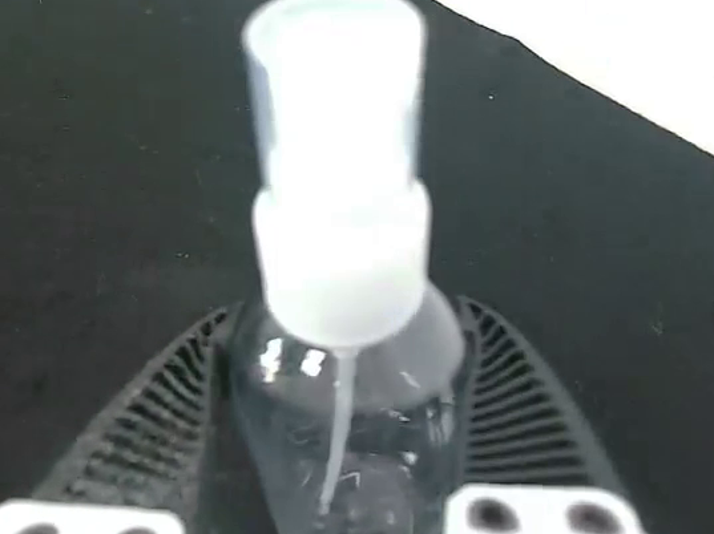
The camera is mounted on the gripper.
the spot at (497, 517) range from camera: 8.1 centimeters
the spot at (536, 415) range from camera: 9.9 centimeters
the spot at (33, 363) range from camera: 17.5 centimeters
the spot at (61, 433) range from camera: 16.6 centimeters
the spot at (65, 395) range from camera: 17.2 centimeters
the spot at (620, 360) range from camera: 20.0 centimeters
